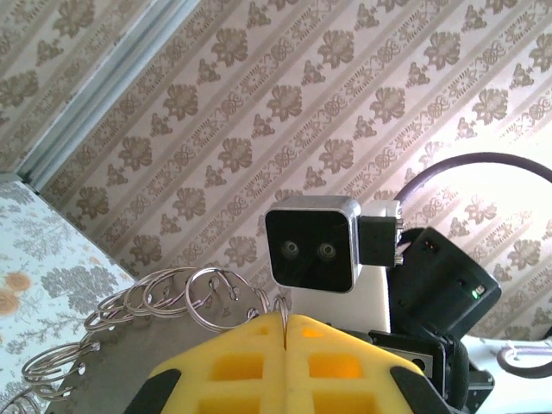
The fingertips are 33 cm off the tabletop.
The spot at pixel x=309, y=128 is 43 cm above the tabletop.
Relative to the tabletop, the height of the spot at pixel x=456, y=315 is 37 cm.
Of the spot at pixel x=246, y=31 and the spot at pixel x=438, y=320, the spot at pixel x=438, y=320 is lower.
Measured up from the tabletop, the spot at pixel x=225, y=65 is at 40 cm.
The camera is 37 cm above the tabletop.
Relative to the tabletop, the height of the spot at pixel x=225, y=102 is 35 cm.
